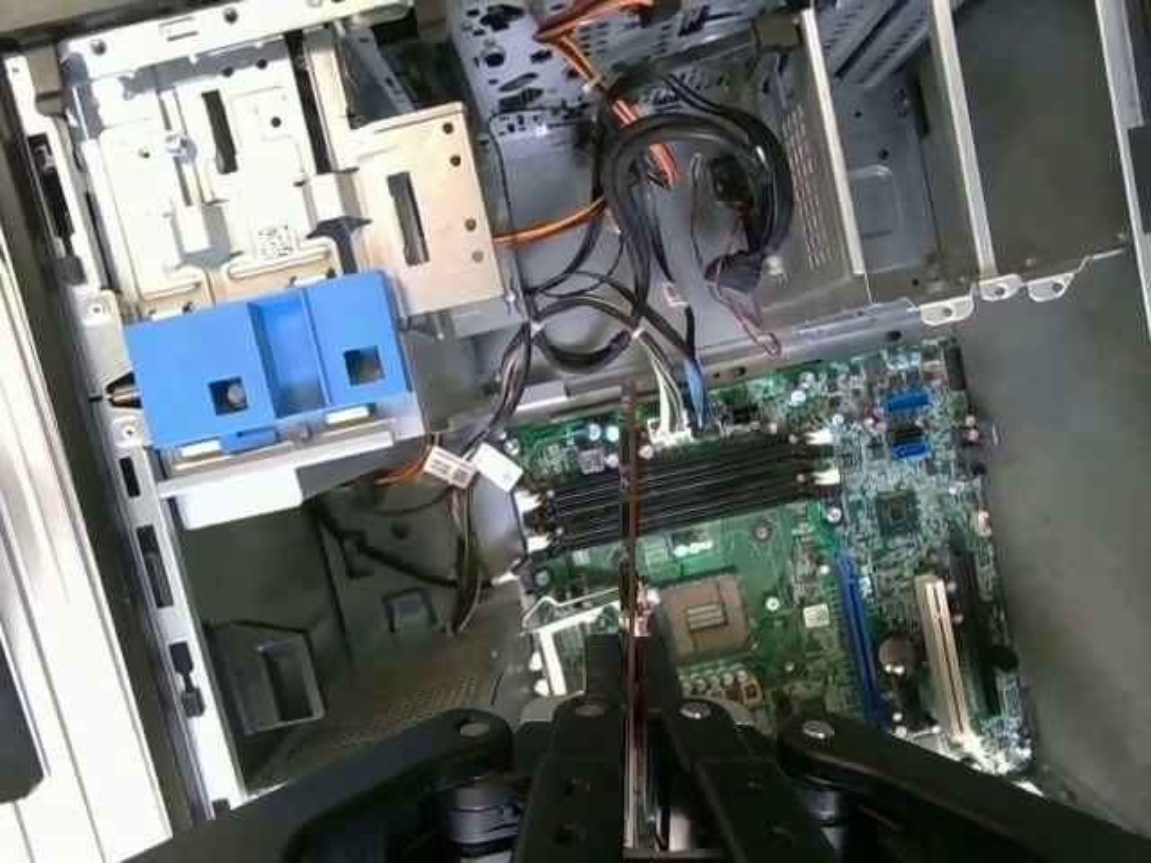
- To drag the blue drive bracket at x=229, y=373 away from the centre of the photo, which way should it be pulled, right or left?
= left
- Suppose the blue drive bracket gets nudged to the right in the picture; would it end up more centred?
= yes
